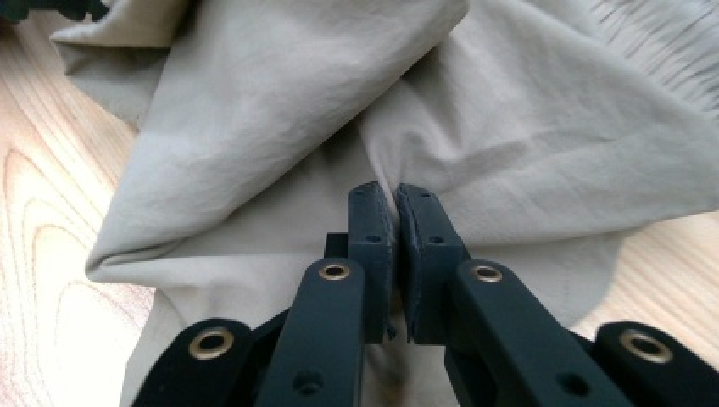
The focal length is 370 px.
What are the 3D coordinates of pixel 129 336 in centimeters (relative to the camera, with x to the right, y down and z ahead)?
(-7.8, 4.5, 12.4)

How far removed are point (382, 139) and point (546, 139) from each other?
0.183ft

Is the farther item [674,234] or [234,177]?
[674,234]

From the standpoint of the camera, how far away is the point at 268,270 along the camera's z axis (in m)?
0.119

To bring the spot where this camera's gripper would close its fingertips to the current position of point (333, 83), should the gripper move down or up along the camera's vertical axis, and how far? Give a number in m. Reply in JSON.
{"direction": "up", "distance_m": 0.038}

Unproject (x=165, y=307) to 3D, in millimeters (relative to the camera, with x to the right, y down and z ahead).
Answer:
(-58, 31, 110)

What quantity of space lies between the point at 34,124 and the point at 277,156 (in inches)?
5.82

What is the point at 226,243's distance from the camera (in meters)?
0.126

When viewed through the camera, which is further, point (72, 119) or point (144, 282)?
point (72, 119)

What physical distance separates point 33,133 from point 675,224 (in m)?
0.297

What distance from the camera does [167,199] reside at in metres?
0.105

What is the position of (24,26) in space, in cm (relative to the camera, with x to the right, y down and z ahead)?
(-18.7, -9.9, 20.6)

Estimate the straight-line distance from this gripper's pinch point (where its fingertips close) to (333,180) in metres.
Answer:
0.038

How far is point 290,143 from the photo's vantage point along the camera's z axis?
104 mm

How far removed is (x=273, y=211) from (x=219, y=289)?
36mm

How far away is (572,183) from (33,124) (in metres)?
0.231

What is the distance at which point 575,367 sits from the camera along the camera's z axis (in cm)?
4.9

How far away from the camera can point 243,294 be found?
111mm

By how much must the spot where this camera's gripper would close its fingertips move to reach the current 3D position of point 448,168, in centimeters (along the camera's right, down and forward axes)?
(2.1, -1.8, 1.2)

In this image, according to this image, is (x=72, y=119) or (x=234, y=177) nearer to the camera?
(x=234, y=177)

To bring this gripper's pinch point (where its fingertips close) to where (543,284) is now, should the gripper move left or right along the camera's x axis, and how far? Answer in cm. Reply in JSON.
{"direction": "right", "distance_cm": 4.9}

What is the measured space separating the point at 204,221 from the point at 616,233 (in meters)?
0.144

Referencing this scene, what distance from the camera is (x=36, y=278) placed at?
0.136 metres

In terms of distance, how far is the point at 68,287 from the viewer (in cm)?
13.6

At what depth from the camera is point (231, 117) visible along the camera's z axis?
102 mm
